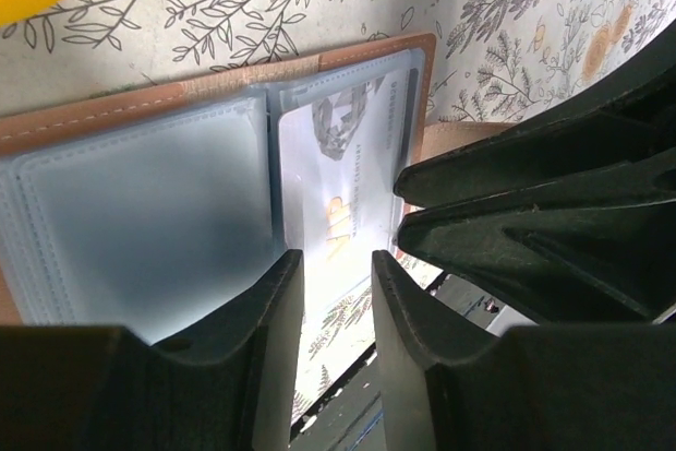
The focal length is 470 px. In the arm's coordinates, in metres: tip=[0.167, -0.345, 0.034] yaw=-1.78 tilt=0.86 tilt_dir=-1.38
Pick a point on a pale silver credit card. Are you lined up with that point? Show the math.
Pale silver credit card: at (338, 189)
Going straight down, the gripper lands at: (302, 230)
Gap right in the image ≈ 0.019 m
Gap up in the image ≈ 0.007 m
Image right, in the arm's axes = (cos(yaw), sin(yaw)) = (cos(-1.78), sin(-1.78)) = (-0.208, -0.978)
Image up, in the arm's axes = (-sin(yaw), cos(yaw)) = (0.978, -0.208)
Move = gap right × image right + gap up × image up = 0.019 × (-0.208, -0.978) + 0.007 × (0.978, -0.208) = (0.003, -0.020) m
Target = tip + move = (0.167, -0.345) + (0.003, -0.020) = (0.170, -0.365) m
Distance to move = √(0.003² + (-0.020)²) = 0.02022 m
Lined up (within 0.02 m)? 0.02022 ≥ 0.02, so no
